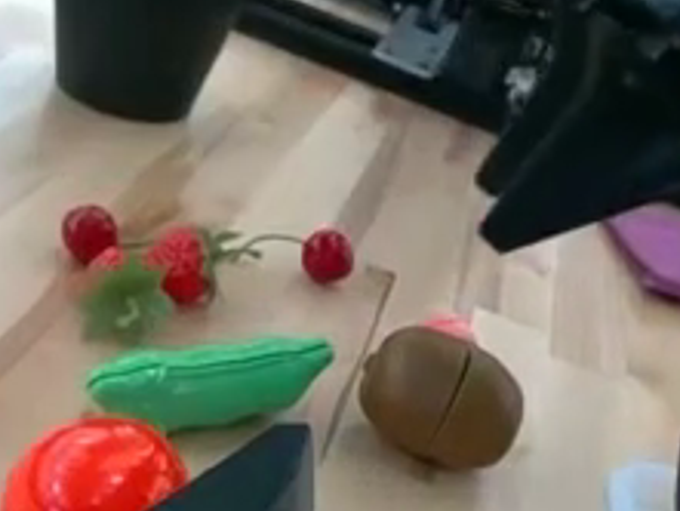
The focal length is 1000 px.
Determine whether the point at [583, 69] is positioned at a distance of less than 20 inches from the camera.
Yep.
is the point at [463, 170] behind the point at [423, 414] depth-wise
Yep.
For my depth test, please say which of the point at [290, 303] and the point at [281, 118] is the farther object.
The point at [281, 118].
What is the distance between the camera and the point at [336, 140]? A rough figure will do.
26 inches.
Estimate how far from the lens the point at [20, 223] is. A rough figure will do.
18 inches.
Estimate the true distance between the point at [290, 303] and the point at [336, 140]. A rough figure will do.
9 inches.
